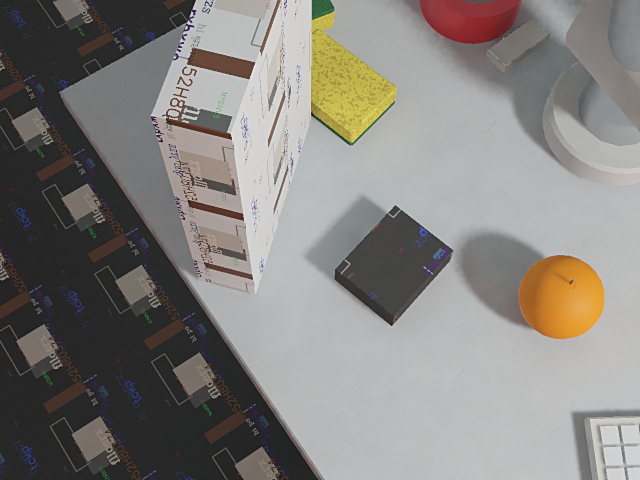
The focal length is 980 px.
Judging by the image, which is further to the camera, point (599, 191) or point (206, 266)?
point (599, 191)

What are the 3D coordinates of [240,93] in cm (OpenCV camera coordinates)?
(-5.5, -10.0, 67.4)

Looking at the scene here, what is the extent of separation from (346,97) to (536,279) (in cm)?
27.3

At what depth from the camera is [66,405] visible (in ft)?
5.29

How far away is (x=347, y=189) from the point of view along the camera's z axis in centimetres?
100.3

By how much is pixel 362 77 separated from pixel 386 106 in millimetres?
39

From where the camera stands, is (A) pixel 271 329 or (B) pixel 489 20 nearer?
(A) pixel 271 329

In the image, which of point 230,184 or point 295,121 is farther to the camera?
point 295,121

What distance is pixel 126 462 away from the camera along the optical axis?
5.172 feet

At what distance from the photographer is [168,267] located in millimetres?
1707

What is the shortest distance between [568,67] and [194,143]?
0.50 m

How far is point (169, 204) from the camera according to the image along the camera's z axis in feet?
3.26

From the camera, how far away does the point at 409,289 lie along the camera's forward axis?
93.0 cm

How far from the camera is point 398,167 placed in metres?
1.01

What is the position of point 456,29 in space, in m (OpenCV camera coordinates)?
(0.147, -0.226, 1.055)

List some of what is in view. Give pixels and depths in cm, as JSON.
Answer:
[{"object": "box", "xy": [235, 129], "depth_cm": 67.0}, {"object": "block", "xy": [517, 45], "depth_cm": 105.6}]

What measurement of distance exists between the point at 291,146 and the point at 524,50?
292mm

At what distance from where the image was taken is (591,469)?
892 millimetres
